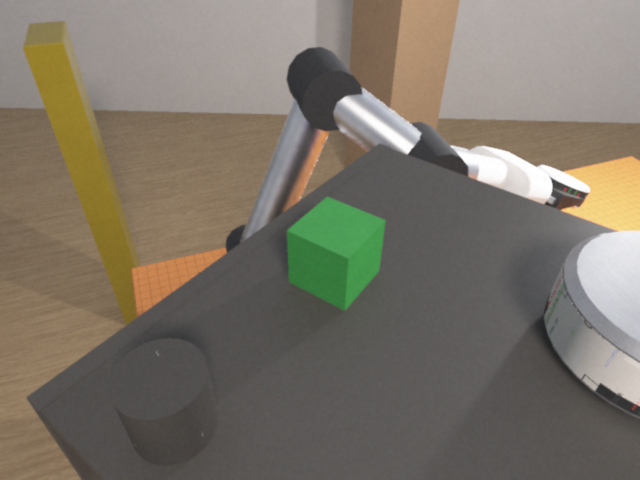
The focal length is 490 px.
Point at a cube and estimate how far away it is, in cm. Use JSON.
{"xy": [335, 251], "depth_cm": 21.1}
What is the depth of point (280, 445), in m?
0.18
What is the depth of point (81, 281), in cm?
200.4
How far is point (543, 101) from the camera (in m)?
3.10
